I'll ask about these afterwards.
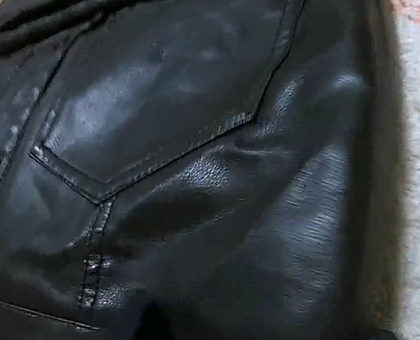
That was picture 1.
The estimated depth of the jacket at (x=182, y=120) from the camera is 16.4 cm.
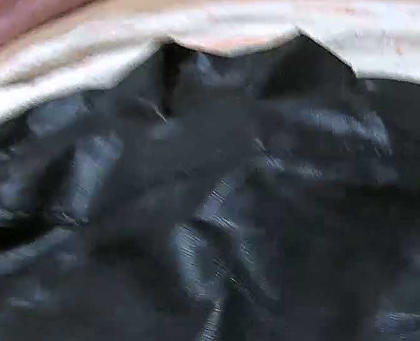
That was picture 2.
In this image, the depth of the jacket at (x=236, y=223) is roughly 15.6 cm.
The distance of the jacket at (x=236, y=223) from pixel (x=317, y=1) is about 47.1 cm.
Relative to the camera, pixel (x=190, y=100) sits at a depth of 27.8 cm.
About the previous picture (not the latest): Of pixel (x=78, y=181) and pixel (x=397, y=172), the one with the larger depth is pixel (x=78, y=181).
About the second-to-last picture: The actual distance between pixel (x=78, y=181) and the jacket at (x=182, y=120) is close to 5.6 cm.
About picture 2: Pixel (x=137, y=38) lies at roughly 46.6 cm from the camera.
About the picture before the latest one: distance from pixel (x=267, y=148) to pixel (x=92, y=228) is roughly 7.6 cm
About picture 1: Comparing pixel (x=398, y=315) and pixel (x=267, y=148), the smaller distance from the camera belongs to pixel (x=398, y=315).
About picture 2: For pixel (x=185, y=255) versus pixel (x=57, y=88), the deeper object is pixel (x=57, y=88).
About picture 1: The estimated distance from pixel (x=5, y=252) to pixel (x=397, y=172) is 18.0 cm.
